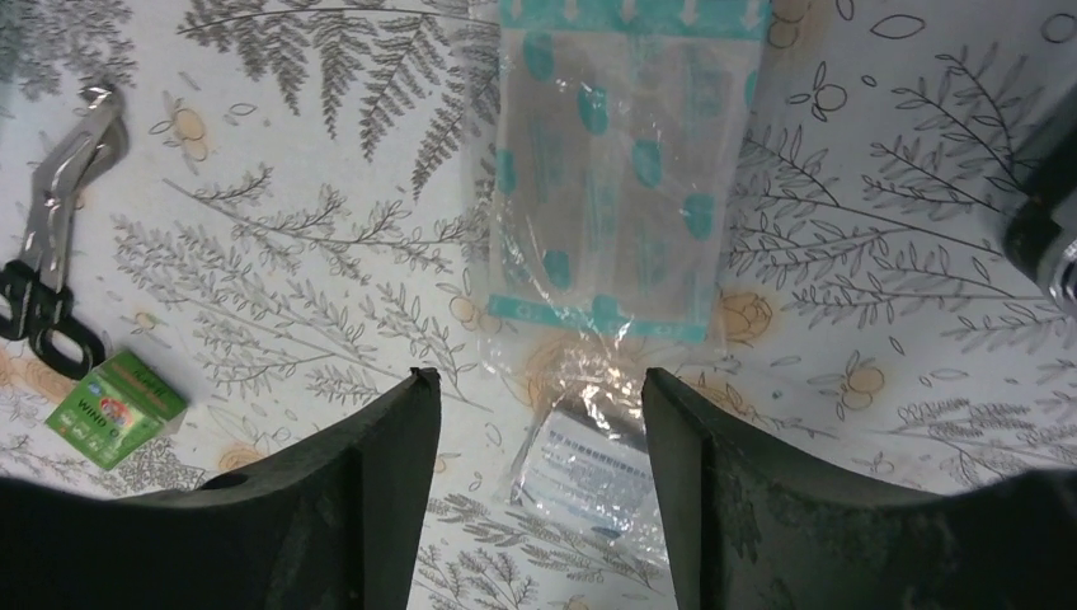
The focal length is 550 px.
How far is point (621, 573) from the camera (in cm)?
23.5
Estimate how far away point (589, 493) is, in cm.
20.1
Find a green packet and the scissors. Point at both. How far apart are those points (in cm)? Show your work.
Green packet: pixel (121, 406), depth ≈ 22.5 cm
Scissors: pixel (34, 292), depth ≈ 22.1 cm
Gap across the image ≈ 5.6 cm
Depth gap = 22.5 - 22.1 = 0.4 cm
Total distance = √(gap across the image² + depth gap²) = √(5.6² + 0.4²) = 5.6 cm
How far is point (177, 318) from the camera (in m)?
0.218
